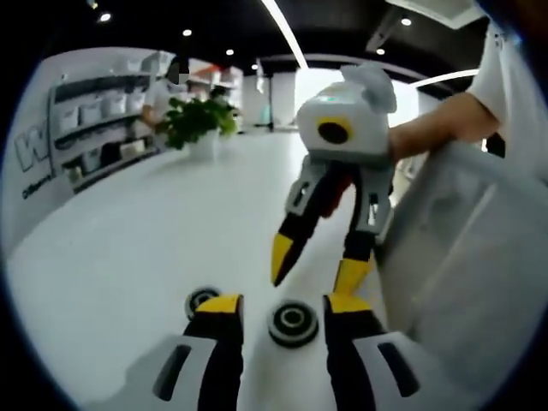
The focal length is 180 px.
The z-distance from the camera to the surface at (412, 196) is 203 mm.
Depth comparison of the surface at (187, 259) and the surface at (145, 163): the farther is the surface at (145, 163).
The z-distance from the camera to the surface at (295, 317) is 132 mm.
From the surface at (419, 180) to the surface at (145, 163) it is 1199 mm.
In camera coordinates, the surface at (152, 195) has a depth of 403 mm.
From the lens, the surface at (328, 79) is about 3799 mm away.
